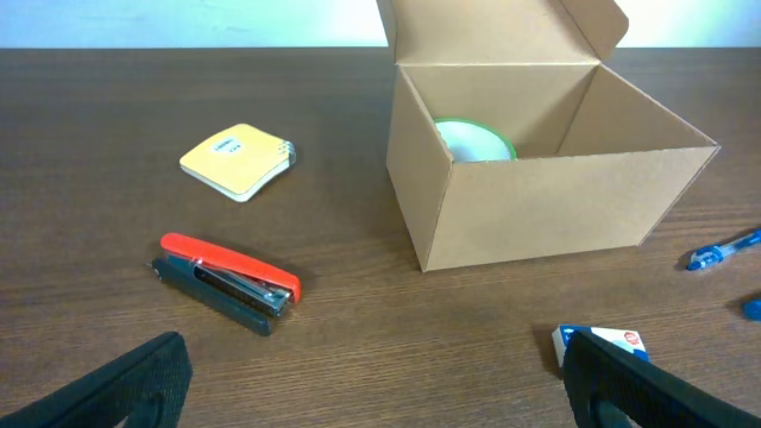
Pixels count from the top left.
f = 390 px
Prompt: If you subtract the horizontal image position of the tape roll from that of the red stapler, measured from the left edge, is the result positive?
Response: No

Prompt: To stop the tape roll from being pushed sideways into the red stapler, which side of the tape roll should a stopper go on, right or left, as the camera sees it?
Response: Left

